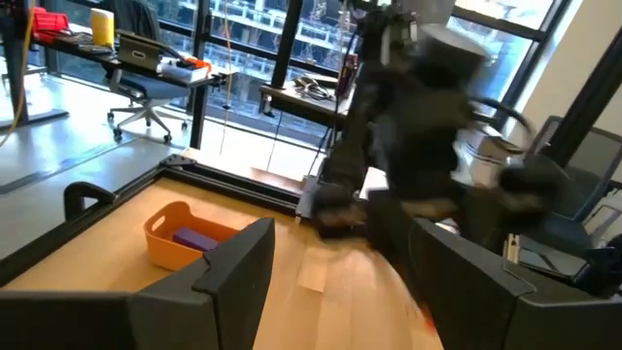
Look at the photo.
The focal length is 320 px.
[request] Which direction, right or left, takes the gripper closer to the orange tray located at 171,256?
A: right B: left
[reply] B
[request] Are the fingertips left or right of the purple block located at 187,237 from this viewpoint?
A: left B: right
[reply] B
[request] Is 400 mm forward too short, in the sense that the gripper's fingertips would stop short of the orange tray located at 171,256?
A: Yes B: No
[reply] B
